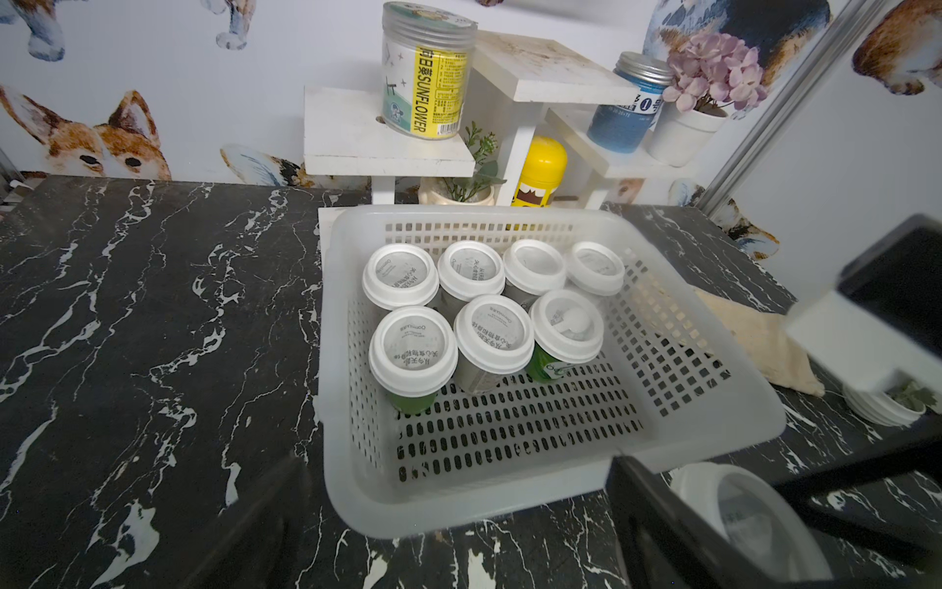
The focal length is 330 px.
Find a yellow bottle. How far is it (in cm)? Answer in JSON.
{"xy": [544, 166], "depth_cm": 42.2}
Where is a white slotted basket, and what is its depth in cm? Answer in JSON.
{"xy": [672, 399], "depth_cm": 33.3}
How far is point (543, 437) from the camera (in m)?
0.307
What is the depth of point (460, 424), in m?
0.307
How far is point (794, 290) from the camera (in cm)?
60.8
